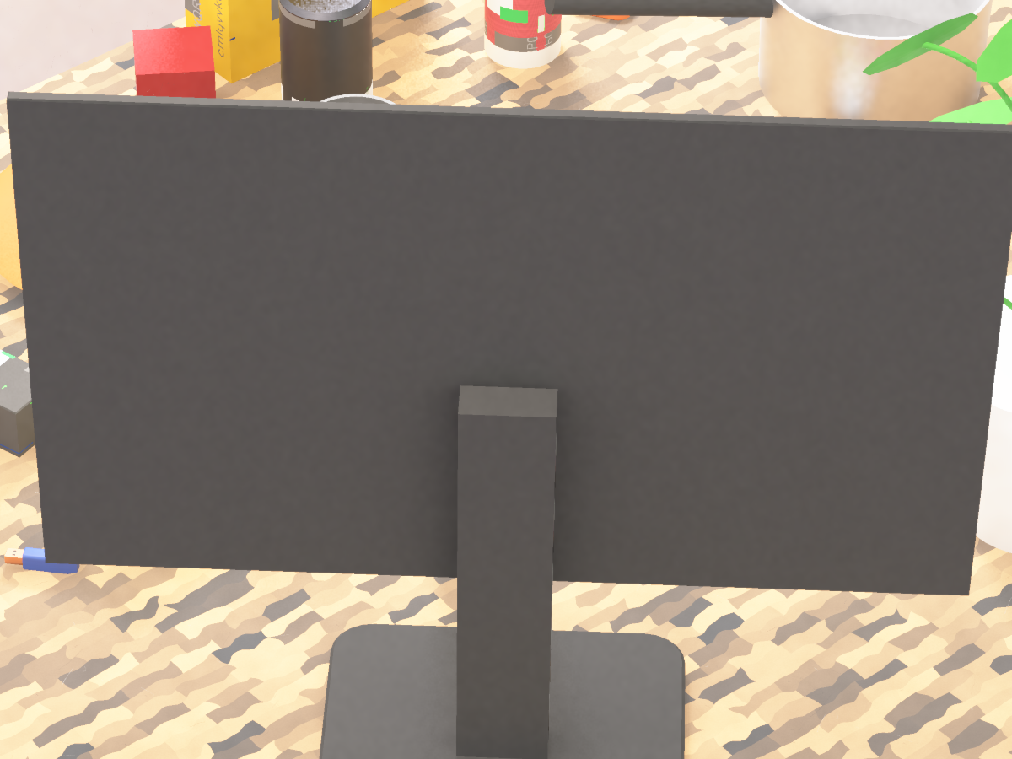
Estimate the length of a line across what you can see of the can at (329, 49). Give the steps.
True size ≈ 6.6 cm
Opposite edges: (280, 51), (372, 49)
Size in the image = √((372 − 280)² + (51 − 49)²) = 92 px
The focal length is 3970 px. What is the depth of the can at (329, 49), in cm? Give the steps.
Depth = focal length × true size / size in the image = 3970 × 6.6 / 92 = 284.8 cm
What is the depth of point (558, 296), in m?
2.195
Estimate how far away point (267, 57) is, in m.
2.950
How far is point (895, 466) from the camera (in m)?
2.264
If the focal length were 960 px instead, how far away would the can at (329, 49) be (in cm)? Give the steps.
Depth = focal length × true size / size in the image = 960 × 6.6 / 92 = 68.9 cm
